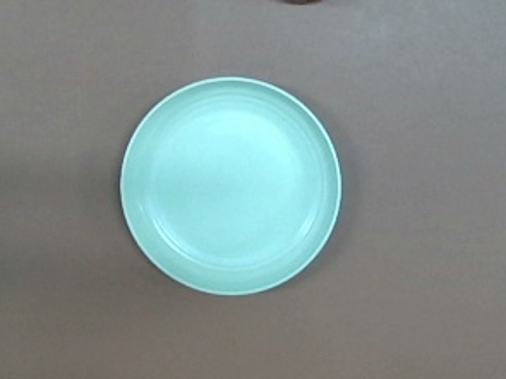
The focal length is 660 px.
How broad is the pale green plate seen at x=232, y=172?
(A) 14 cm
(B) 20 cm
(B) 20 cm
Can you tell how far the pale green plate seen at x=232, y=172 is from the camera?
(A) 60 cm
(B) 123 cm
(A) 60 cm
